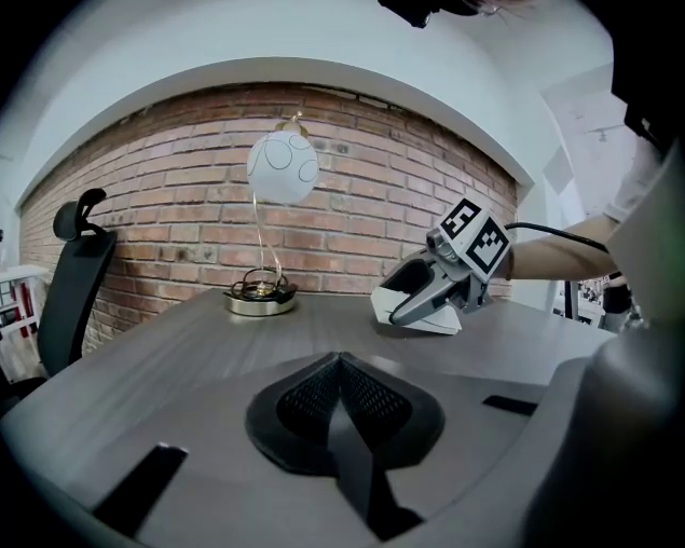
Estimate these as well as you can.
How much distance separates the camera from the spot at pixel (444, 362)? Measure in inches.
6.4 inches.

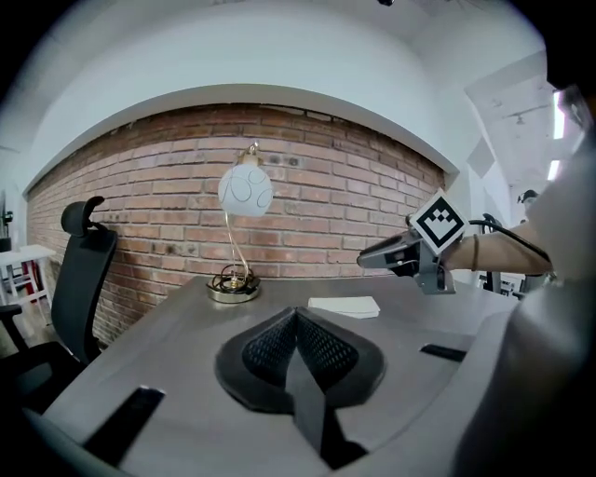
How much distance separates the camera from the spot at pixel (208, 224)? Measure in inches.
17.5 inches.

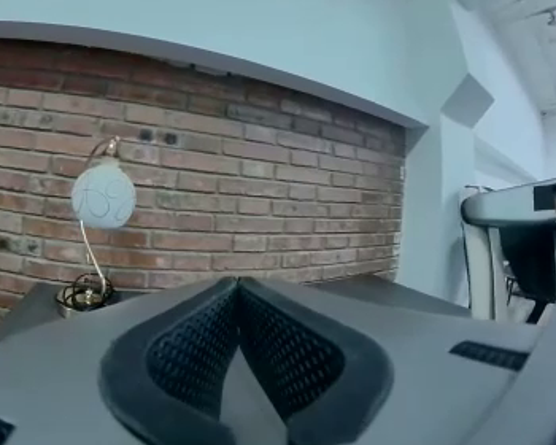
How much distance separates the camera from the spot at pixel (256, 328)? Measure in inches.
4.1 inches.

